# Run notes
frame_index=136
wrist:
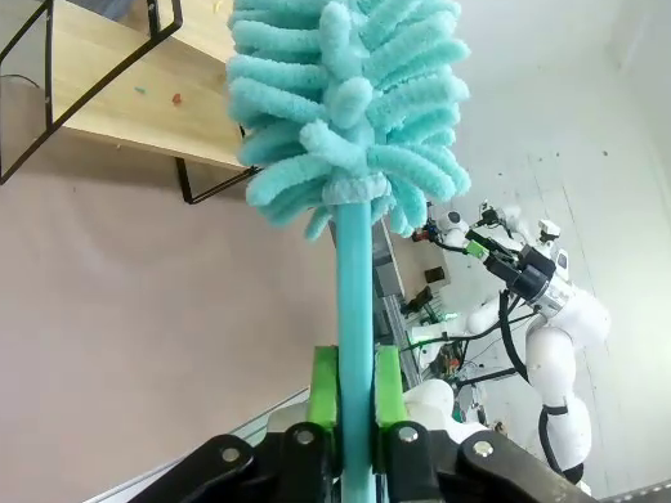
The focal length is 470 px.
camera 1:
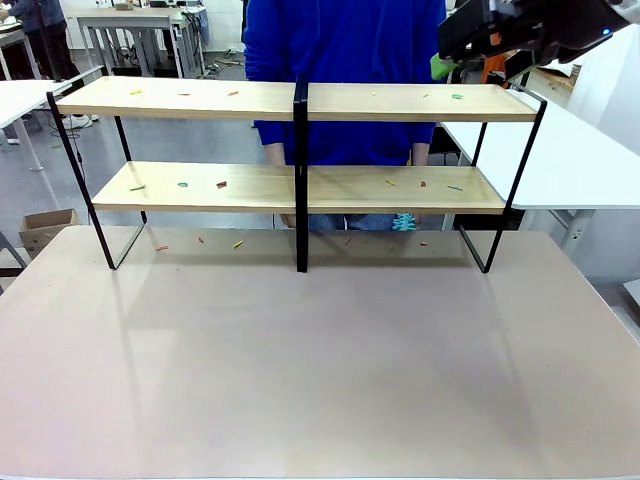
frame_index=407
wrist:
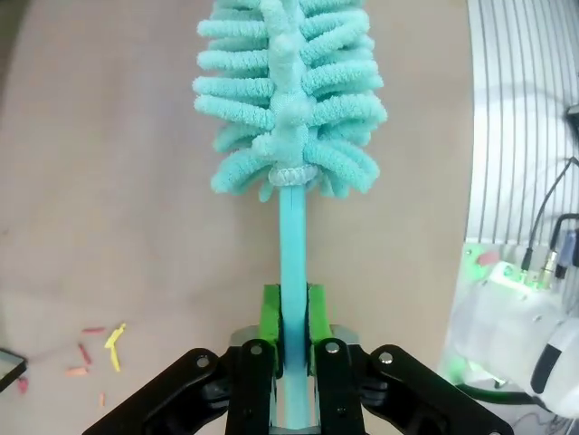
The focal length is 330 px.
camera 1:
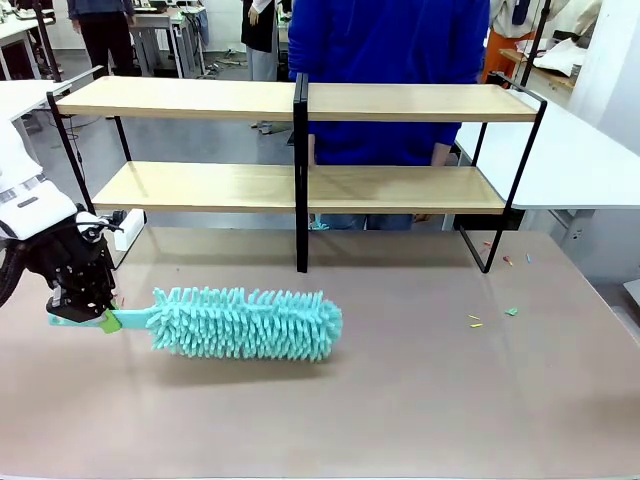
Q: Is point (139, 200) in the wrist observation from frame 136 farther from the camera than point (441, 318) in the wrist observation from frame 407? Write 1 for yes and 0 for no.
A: 1
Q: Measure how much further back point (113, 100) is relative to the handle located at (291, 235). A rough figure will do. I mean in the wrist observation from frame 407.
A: 10 centimeters
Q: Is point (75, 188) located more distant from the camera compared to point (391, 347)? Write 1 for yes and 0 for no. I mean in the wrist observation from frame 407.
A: 1
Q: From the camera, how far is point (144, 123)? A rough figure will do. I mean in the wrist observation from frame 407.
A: 23 centimeters
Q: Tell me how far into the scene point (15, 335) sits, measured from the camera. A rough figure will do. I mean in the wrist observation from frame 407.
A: 23 centimeters
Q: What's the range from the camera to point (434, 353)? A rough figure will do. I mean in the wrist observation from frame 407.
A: 29 centimeters
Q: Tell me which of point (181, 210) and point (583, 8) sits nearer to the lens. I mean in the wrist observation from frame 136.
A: point (181, 210)
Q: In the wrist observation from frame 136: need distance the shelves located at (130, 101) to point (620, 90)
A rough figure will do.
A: 369 centimeters
